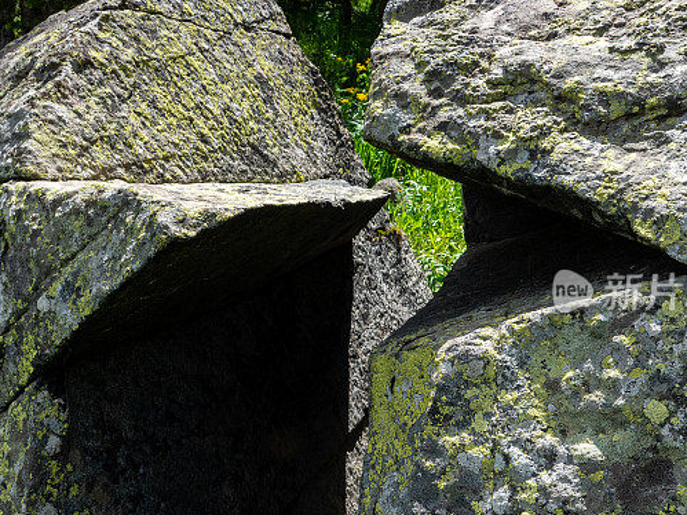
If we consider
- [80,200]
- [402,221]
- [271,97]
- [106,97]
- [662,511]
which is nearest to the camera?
[662,511]

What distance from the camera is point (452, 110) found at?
8.14 feet

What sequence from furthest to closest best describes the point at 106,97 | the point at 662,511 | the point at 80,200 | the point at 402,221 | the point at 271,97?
the point at 402,221 → the point at 271,97 → the point at 106,97 → the point at 80,200 → the point at 662,511

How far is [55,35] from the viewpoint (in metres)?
3.01

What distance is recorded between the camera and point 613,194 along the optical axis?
217cm

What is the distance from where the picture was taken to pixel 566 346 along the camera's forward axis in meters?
2.10

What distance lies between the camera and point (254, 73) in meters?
3.72

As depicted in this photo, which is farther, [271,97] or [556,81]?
[271,97]

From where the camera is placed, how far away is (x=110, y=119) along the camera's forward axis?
2856 millimetres

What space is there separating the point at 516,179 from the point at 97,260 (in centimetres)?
136

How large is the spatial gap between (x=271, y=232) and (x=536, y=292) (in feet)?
3.28

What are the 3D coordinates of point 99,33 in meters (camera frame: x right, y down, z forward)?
(-1.02, -0.93, 2.97)

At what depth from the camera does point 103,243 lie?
2.24 metres

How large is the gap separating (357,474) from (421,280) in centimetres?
145

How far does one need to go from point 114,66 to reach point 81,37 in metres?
0.17

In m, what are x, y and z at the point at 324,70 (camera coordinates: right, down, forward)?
(-0.31, -2.88, 11.20)

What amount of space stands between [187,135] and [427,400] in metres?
1.65

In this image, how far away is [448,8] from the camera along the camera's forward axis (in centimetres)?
276

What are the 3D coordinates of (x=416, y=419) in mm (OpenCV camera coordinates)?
(223, 497, 2181)

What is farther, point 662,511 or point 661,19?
point 661,19

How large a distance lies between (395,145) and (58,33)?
157 centimetres

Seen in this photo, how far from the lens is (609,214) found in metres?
2.17
